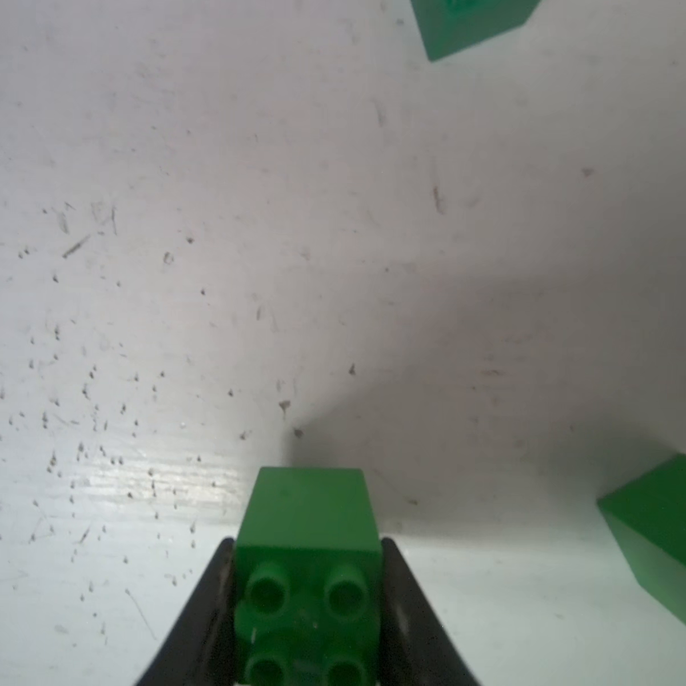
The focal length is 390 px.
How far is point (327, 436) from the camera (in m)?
0.13
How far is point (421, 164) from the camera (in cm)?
12.4
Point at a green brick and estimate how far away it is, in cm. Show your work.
Position in the image: (308, 549)
Edge pixels: (235, 576), (381, 576)
Apparent span = 381 - 235 = 146 px
Actual span ≈ 2.9 cm
Depth = focal length · actual span / apparent span = 390 · 2.9 / 146 = 7.7 cm
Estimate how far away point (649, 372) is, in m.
0.13
